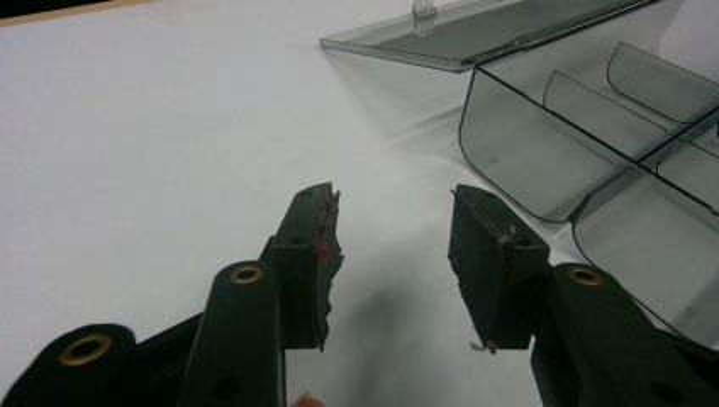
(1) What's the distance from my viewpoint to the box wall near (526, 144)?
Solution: 13.8cm
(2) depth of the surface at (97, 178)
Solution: 16.1cm
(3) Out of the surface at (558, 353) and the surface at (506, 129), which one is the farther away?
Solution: the surface at (506, 129)
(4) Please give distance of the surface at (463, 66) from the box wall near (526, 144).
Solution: 4.1cm
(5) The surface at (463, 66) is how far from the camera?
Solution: 14.9cm
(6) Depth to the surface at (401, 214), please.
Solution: 15.2cm
